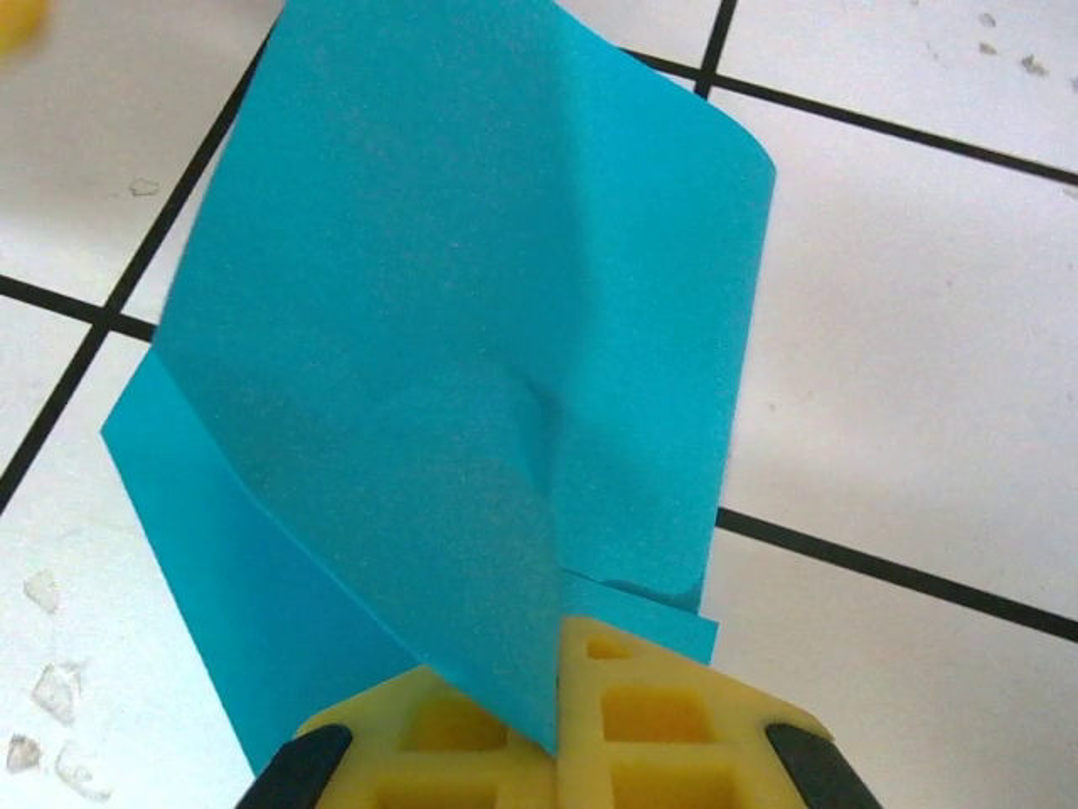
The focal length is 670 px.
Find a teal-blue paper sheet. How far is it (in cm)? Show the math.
Pixel: (416, 428)
Edges: (150, 352), (730, 426)
Size in the image = √((730 − 150)² + (426 − 352)²) = 585 px
Physical size ≈ 11.2 cm
Distance = focal length × physical size / size in the image = 670 × 11.2 / 585 = 12.8 cm
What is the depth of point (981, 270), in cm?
14.2
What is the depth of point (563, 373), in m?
0.126
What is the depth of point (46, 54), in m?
0.152
